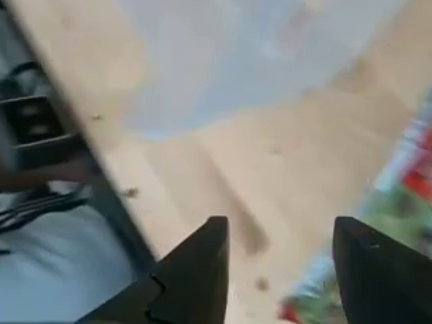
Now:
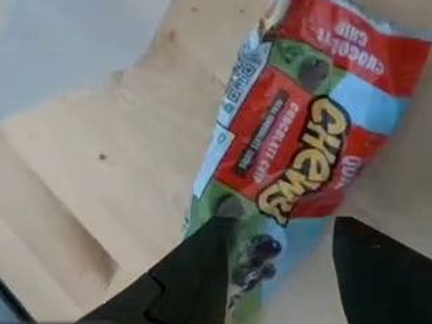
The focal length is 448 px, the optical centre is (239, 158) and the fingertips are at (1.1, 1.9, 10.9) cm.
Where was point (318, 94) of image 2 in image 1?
out of view
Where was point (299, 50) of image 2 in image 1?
out of view
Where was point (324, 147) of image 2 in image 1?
out of view
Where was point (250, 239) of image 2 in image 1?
[417, 230]
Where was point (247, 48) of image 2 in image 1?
out of view
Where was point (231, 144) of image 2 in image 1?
[415, 156]
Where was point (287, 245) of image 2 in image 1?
out of view
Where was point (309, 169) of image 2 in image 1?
out of view
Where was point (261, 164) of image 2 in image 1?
out of view
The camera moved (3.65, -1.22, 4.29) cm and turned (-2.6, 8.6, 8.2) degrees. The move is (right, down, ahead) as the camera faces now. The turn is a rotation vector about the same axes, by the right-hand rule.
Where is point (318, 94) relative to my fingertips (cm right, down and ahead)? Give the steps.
Same point in image 1: out of view, so can't triangulate
Depth by eye ≈ 9.8 cm
Right of the camera = (x - centre x) × depth / focal length = (318 - 239) × 9.8 / 448 = 1.7 cm
Down from the camera = (y - centre y) × depth / focal length = (94 - 158) × 9.8 / 448 = -1.4 cm
From the fingertips = (right, down, depth) - fingertips = (1.7, -1.4, 9.8) - (1.1, 1.9, 10.9) = (0.6, -3.3, -1.1) cm
If I closed now, would that point be between the fingertips? no
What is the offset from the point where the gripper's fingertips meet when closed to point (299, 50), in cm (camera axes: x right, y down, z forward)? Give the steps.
Same point in image 1: out of view, so can't triangulate
Depth by eye ≈ 9.8 cm
Right of the camera = (x - centre x) × depth / focal length = (299 - 239) × 9.8 / 448 = 1.3 cm
Down from the camera = (y - centre y) × depth / focal length = (50 - 158) × 9.8 / 448 = -2.4 cm
From the fingertips = (right, down, depth) - fingertips = (1.3, -2.4, 9.8) - (1.1, 1.9, 10.9) = (0.2, -4.3, -1.1) cm
If I closed now, would that point be between the fingertips? no
